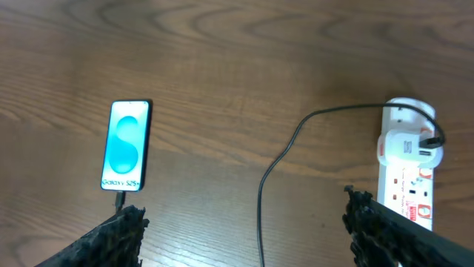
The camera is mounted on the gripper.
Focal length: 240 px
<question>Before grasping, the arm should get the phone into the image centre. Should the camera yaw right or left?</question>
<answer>left</answer>
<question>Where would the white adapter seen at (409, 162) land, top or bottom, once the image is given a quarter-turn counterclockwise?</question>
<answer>top</answer>
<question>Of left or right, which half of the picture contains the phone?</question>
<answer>left</answer>
